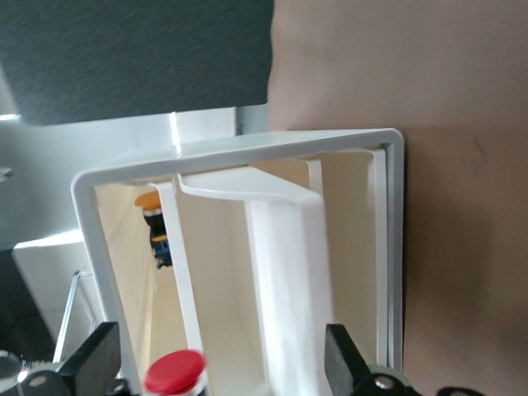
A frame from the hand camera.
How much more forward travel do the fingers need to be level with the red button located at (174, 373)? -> The red button located at (174, 373) is 56 millimeters ahead.
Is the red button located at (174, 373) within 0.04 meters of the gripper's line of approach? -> no
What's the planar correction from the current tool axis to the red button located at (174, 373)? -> The sideways and vertical offset from the gripper's axis to the red button located at (174, 373) is 35 millimeters to the left and 48 millimeters down.
